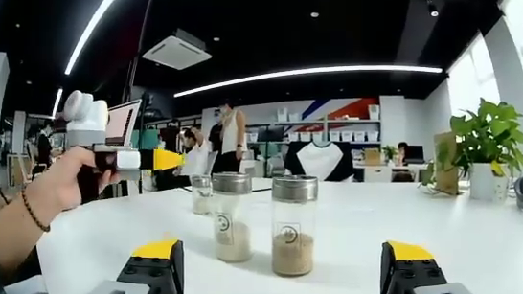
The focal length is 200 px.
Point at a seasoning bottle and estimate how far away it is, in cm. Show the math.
Position in the image: (294, 192)
Edge pixels: (272, 225), (314, 225)
Span in the image = 314 - 272 = 42 px
Real span ≈ 4.8 cm
Depth = focal length × real span / span in the image = 200 × 4.8 / 42 = 22.9 cm
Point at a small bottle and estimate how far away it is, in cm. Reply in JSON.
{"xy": [200, 182], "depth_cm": 45.1}
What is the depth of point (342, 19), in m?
2.237
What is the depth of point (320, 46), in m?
2.982
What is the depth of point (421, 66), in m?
2.831
